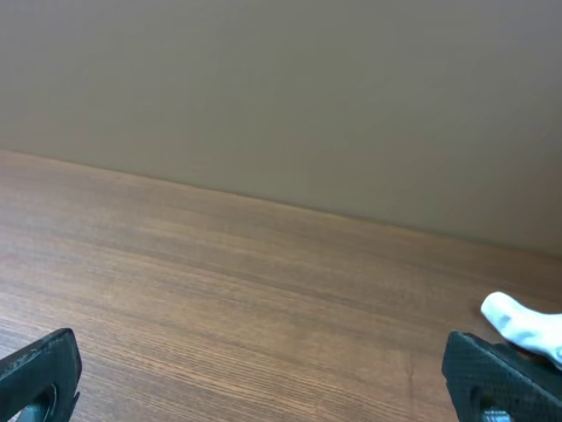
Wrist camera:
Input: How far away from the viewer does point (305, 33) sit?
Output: In camera coordinates, point (305, 33) has a depth of 520 millimetres.
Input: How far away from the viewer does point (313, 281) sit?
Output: In camera coordinates, point (313, 281) has a depth of 448 millimetres.
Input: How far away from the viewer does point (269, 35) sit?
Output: In camera coordinates, point (269, 35) has a depth of 530 millimetres.
